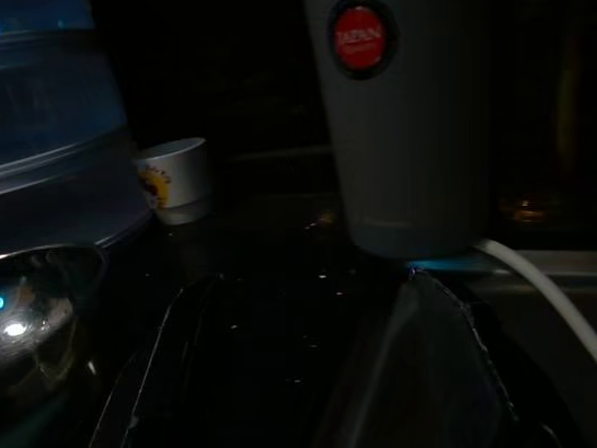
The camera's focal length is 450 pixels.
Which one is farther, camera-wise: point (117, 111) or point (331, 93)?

Point (117, 111) is deeper.

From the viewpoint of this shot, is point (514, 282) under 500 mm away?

Yes.

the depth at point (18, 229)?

Looks like 430 mm.

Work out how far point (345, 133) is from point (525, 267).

I'd say 164 mm.

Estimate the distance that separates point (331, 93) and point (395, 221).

Estimated: 102 mm.

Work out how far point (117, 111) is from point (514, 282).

Close to 436 mm.

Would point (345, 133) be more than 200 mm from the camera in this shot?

Yes.

